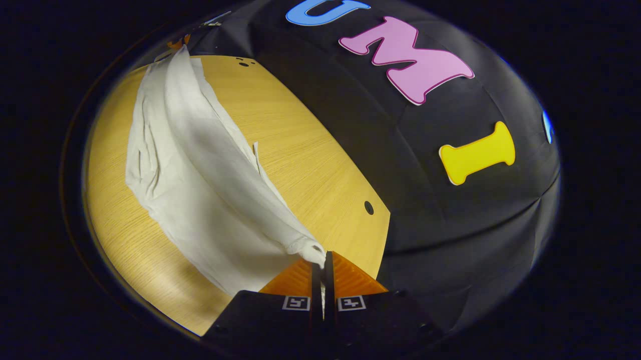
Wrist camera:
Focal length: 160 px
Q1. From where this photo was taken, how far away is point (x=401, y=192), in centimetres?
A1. 58.4 cm.

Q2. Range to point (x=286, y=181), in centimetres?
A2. 34.5 cm.

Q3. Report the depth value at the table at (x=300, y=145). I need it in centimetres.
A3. 44.6 cm.

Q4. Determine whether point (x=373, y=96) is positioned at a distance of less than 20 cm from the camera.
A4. Nope.

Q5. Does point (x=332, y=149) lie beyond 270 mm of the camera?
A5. Yep.

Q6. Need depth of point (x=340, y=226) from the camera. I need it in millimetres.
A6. 393 mm.

